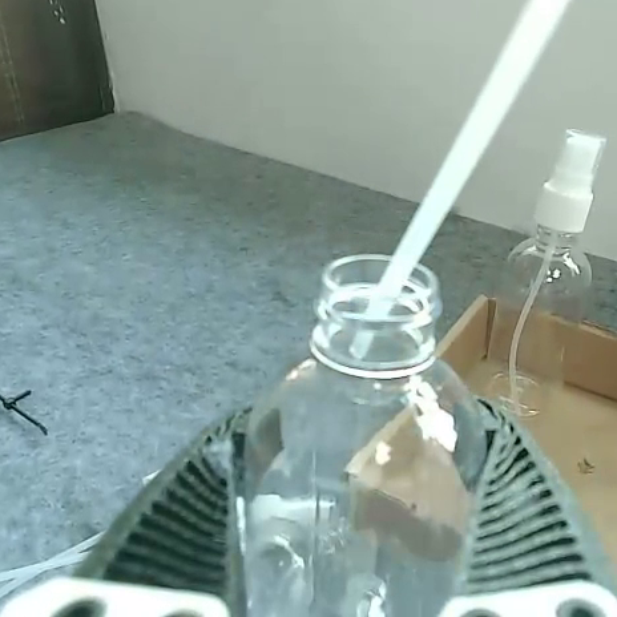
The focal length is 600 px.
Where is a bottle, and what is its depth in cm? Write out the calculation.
Pixel: (365, 451)
Endpoints: (246, 436), (484, 436)
Span in pixels = 484 - 246 = 238 px
Actual span ~ 4.1 cm
Distance from the camera = focal length * actual span / span in pixels = 600 * 4.1 / 238 = 10.3 cm
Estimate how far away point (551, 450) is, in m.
0.302
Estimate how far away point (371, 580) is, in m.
0.104
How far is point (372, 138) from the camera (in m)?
0.546
